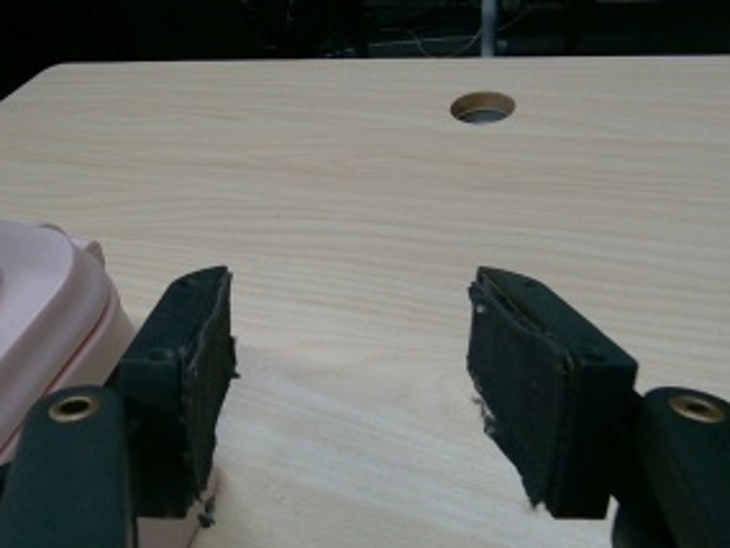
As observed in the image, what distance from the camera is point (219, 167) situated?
1.452 ft

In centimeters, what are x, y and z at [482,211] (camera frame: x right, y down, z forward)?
(7.4, -4.0, 36.7)

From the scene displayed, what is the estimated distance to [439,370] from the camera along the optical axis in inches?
11.36

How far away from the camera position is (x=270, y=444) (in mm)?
268

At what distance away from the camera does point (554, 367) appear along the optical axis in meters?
0.08

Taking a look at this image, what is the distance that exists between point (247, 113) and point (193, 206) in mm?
131

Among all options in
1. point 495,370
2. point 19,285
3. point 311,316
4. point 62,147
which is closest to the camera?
point 495,370

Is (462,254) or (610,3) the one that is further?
(610,3)

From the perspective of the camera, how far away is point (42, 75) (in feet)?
2.08

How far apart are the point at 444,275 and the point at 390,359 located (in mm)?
66

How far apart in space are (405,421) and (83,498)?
22.9 cm

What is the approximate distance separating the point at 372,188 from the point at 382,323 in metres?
0.12

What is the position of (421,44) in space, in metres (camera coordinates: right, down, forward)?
(0.189, -0.792, 1.948)

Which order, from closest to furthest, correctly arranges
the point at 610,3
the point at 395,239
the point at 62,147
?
1. the point at 395,239
2. the point at 62,147
3. the point at 610,3

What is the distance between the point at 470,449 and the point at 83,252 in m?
0.18

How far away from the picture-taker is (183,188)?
0.43 metres

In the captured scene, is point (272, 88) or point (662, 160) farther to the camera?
point (272, 88)

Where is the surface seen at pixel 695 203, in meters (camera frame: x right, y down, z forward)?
(0.193, -0.042, 0.350)

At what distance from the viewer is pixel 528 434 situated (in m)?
0.08

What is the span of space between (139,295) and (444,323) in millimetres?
195

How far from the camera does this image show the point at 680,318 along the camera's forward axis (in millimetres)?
295

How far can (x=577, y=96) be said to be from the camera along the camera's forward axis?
44.8 centimetres

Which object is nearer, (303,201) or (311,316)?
(311,316)
